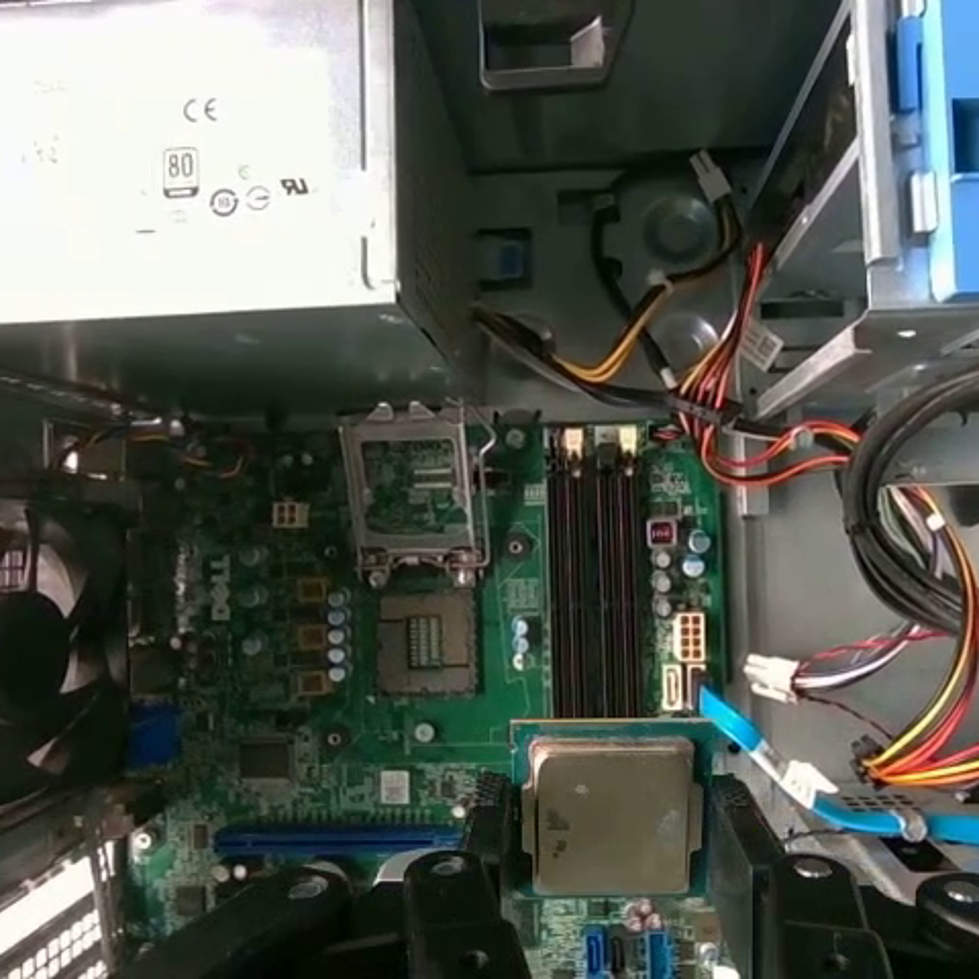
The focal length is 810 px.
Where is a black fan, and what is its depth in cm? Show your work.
Location: (15, 663)
Edges: (15, 502), (15, 820)
Size in pixels = 820 − 502 = 318 px
Physical size ≈ 9.3 cm
Depth = focal length × physical size / size in pixels = 810 × 9.3 / 318 = 23.7 cm
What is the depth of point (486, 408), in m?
0.335
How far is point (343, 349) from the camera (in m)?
0.229
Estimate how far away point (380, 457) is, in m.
0.325
